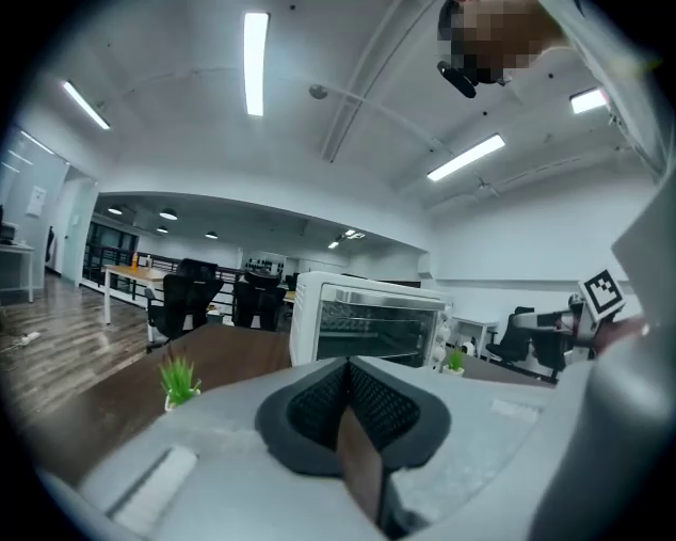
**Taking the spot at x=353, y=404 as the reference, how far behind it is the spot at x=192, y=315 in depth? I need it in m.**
It's 0.969 m farther away.

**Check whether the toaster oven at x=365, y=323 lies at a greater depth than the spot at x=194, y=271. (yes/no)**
no

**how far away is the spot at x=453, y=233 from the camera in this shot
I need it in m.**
2.980 m.

